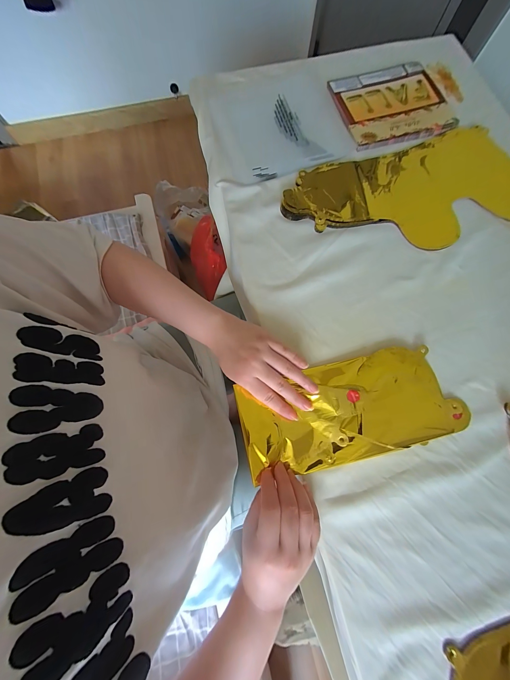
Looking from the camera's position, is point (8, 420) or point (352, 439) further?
point (352, 439)

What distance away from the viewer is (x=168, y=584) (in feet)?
0.72

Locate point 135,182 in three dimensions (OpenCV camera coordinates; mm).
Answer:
(-756, -998, 1532)

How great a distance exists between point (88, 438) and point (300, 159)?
48.7 centimetres

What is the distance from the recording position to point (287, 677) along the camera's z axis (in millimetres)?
905

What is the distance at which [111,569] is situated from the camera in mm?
180

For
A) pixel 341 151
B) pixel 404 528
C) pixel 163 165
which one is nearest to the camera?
pixel 404 528

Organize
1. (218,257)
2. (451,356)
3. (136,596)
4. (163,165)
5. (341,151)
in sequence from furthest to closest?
(163,165)
(218,257)
(341,151)
(451,356)
(136,596)

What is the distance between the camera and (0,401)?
16.4 centimetres

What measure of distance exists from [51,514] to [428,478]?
0.38 metres

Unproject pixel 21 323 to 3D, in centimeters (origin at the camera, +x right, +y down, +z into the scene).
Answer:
(-19.5, -1.4, 20.3)

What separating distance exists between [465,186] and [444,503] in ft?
1.58

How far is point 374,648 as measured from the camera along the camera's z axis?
10.24 inches

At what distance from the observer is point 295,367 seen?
0.31 m

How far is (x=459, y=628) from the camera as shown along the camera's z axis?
262 millimetres

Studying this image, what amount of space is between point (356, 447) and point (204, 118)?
597 millimetres

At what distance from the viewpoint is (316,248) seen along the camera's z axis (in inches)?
14.87

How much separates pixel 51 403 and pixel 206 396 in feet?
1.09

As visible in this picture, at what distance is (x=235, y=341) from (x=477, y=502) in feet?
1.16

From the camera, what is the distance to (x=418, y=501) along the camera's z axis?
29.4cm

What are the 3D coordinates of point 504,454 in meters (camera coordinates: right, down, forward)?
(0.313, 0.144, 0.304)

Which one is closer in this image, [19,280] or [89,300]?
[19,280]

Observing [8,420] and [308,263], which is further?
[308,263]
